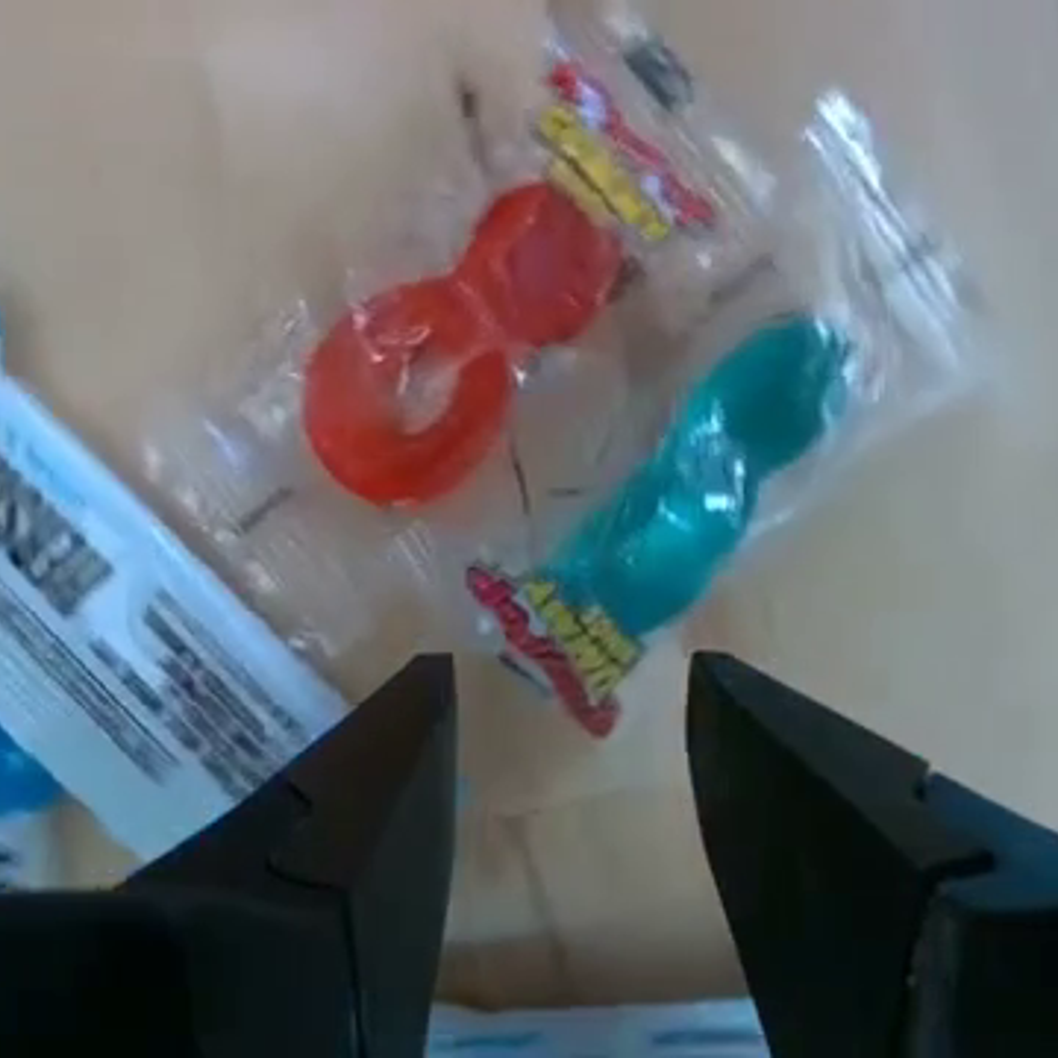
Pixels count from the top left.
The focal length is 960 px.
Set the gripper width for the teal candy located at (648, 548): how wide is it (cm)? roughly 1.3 centimetres
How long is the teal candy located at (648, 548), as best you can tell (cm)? Around 4.3 centimetres long.
